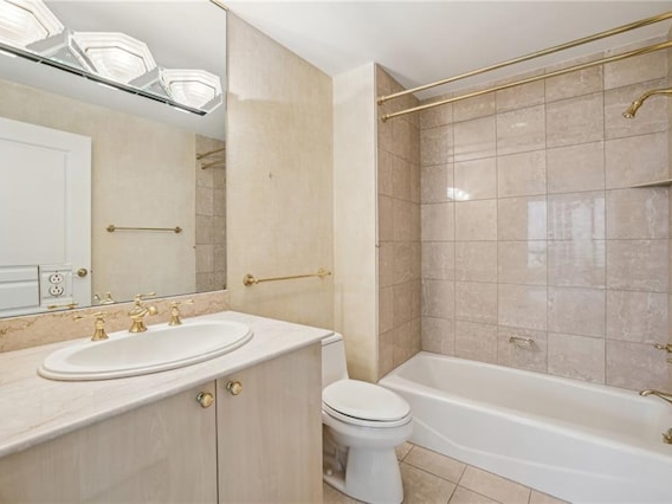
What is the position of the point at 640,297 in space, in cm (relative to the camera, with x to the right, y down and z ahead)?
(174, 26, 190)

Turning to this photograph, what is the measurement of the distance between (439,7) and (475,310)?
1.89m

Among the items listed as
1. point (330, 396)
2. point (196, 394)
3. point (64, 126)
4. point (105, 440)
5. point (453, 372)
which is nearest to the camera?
point (105, 440)

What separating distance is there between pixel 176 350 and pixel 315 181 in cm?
132

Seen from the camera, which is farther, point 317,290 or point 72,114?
point 317,290

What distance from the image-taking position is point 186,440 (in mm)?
771

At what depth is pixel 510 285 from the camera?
7.46 ft

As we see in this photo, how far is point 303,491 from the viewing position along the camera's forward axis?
109 cm

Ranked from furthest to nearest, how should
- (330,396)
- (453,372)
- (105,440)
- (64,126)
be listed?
(453,372) → (330,396) → (64,126) → (105,440)

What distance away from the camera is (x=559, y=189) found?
211cm

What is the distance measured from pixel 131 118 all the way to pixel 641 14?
2.46 meters

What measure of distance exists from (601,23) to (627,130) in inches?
24.0

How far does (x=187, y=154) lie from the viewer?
144cm

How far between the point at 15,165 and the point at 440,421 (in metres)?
2.20

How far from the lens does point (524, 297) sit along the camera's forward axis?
223cm

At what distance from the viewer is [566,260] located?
2.09 m

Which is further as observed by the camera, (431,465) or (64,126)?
(431,465)

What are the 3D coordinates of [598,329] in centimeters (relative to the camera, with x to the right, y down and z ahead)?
(160, 47, 202)

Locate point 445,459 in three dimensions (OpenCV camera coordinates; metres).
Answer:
(0.61, 1.16, 1.83)

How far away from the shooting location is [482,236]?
7.79 ft

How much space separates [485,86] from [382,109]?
83 cm

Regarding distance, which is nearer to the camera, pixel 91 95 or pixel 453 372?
pixel 91 95

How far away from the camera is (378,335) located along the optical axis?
2.10 m
